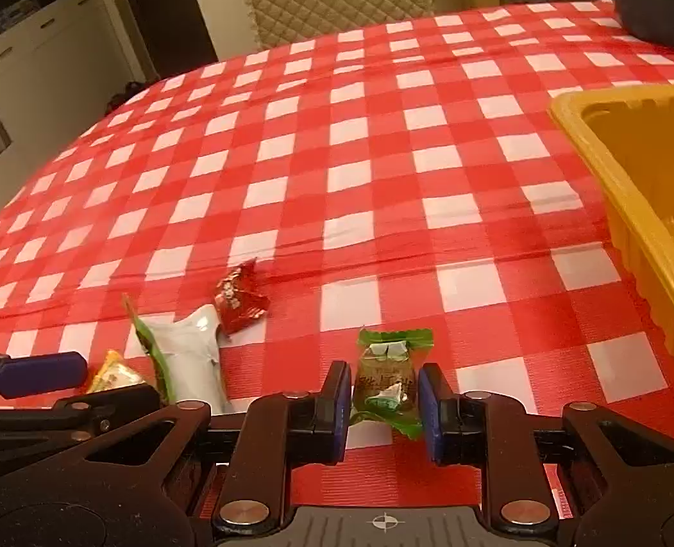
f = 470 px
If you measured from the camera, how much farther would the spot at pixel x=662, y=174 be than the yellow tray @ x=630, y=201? 5.5 cm
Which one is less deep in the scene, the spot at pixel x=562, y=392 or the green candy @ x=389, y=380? the green candy @ x=389, y=380
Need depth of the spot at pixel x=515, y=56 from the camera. 36.1 cm
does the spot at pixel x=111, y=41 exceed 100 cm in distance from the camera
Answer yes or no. yes
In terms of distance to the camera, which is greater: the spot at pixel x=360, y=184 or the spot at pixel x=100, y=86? the spot at pixel x=100, y=86
